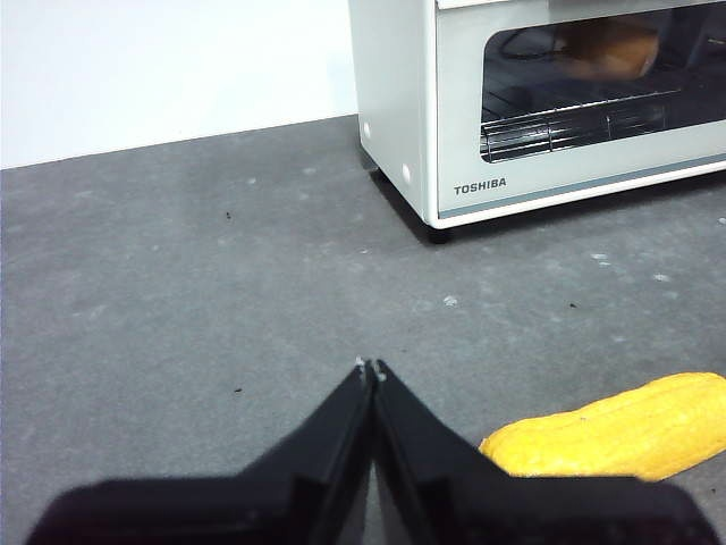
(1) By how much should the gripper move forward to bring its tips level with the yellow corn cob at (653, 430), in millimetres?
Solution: 64
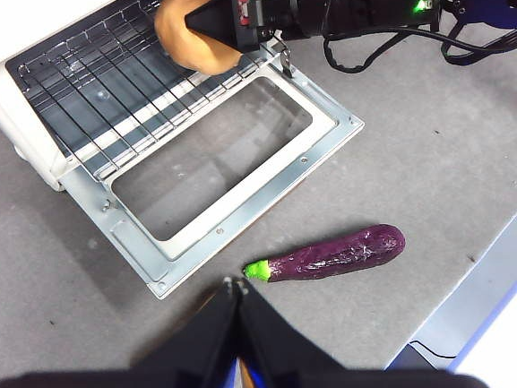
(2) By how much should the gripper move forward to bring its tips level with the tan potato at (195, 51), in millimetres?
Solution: 307
